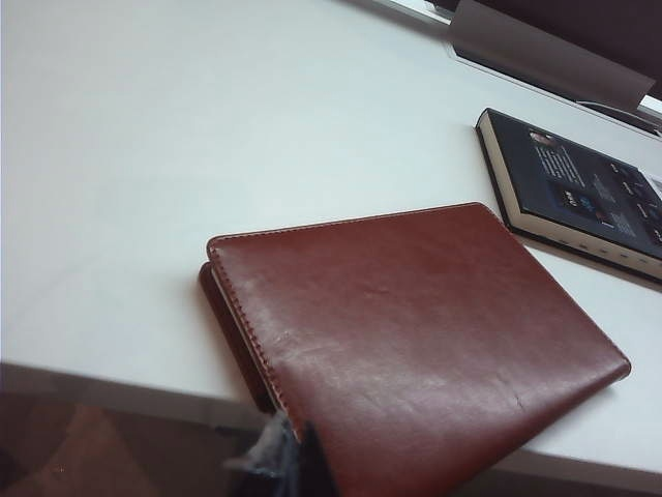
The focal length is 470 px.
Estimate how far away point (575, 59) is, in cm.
75.4
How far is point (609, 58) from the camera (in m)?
0.775
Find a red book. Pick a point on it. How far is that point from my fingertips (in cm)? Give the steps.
Where the fingertips would meet: at (294, 438), depth ≈ 9.5 cm
Red book: at (414, 342), depth ≈ 23.4 cm
Forward = object depth − fingertip depth = 23.4 − 9.5 = 13.9 cm
Right of the fingertips ≈ 4.6 cm
Down from the fingertips ≈ 0.8 cm
Straight-line distance = √(forward² + right² + down²) = √(13.9² + 4.6² + 0.8²) = 14.7 cm
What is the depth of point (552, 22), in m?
0.738
